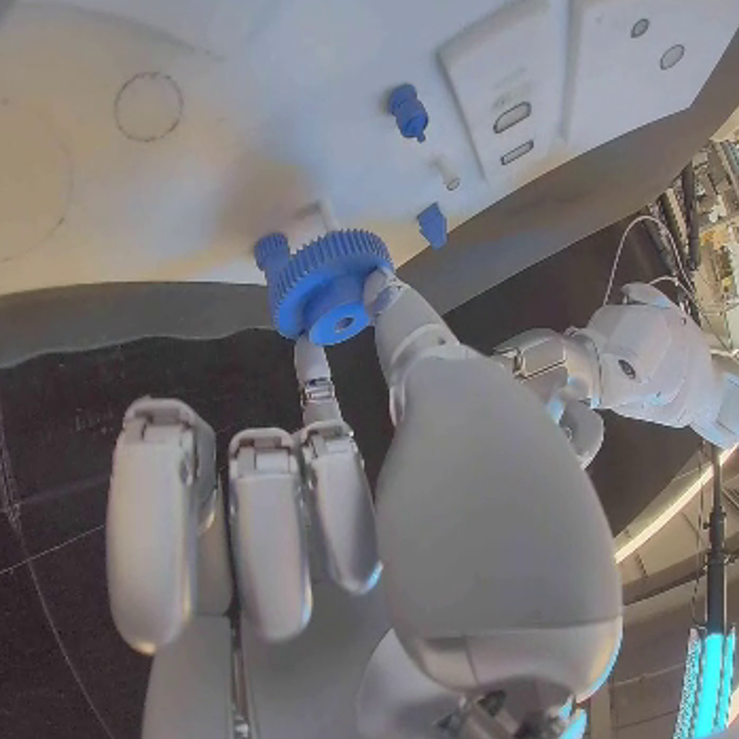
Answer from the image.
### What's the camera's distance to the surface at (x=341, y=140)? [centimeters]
The depth is 12.2 centimeters.

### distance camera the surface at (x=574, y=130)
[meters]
Approximately 0.143 meters.

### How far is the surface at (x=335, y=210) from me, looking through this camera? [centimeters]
17.1 centimeters or so.

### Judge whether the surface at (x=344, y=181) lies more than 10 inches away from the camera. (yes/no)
No.

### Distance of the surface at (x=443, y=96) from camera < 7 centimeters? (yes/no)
No.

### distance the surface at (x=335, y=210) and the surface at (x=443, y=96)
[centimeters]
Just about 8.4 centimeters.

